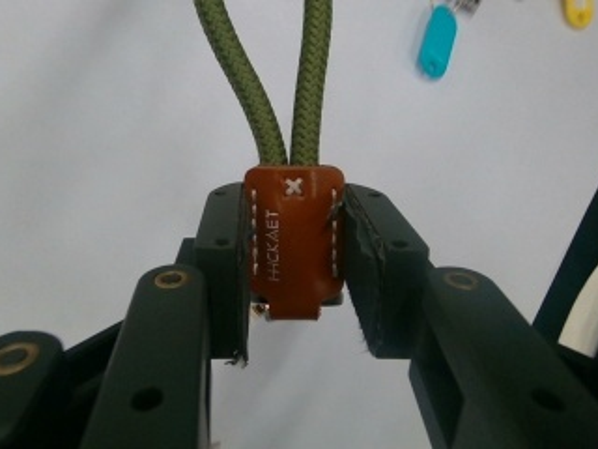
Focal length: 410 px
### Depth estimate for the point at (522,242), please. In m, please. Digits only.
0.254

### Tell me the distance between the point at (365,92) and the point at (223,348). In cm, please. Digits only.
19.6

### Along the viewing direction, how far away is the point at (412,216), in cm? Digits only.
23.8

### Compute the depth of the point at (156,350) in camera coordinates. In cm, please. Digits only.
5.8

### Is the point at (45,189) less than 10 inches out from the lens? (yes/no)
yes

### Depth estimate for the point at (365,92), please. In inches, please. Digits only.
9.4

